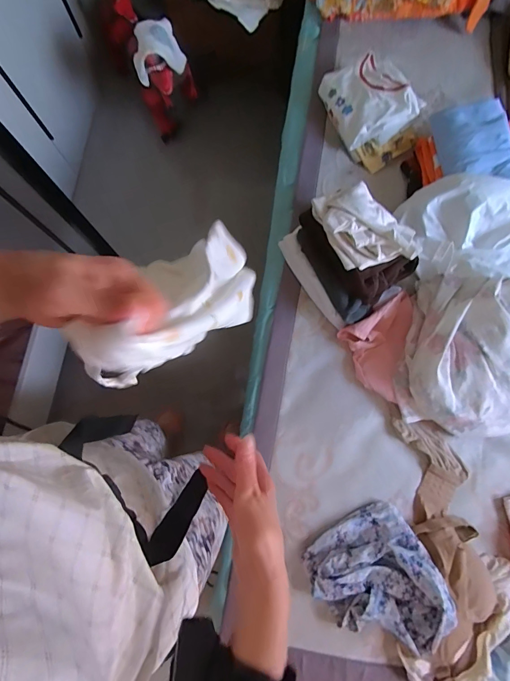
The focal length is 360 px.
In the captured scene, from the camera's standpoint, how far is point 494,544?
710mm

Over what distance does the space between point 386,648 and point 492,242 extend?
2.766 ft

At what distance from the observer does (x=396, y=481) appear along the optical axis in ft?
2.438

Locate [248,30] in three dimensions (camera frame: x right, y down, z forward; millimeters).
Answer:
(-20, -904, 1041)

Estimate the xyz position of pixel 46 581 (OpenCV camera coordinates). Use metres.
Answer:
(-0.132, 0.153, 0.226)

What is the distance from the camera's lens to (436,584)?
61.3cm

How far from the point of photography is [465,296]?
2.340ft

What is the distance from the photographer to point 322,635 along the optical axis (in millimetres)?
687

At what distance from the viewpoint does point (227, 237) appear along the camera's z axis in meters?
0.426

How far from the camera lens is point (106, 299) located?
22.6 cm

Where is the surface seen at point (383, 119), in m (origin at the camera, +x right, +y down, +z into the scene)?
(0.291, -0.500, 0.805)

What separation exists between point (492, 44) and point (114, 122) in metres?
1.320

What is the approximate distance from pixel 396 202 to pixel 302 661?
0.989 metres

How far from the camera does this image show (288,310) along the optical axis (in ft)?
2.675

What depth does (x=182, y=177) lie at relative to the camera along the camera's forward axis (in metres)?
1.694

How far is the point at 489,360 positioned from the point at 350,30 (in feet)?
3.053

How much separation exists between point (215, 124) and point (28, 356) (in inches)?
44.61

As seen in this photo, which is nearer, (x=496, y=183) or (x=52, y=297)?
(x=52, y=297)

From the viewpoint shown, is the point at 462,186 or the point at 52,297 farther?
the point at 462,186

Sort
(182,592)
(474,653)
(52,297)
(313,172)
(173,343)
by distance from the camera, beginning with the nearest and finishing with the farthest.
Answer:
(52,297) → (173,343) → (182,592) → (474,653) → (313,172)

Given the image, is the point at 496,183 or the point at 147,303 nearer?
the point at 147,303

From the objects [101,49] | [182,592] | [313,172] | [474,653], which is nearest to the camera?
[182,592]

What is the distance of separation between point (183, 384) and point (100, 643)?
0.983 m
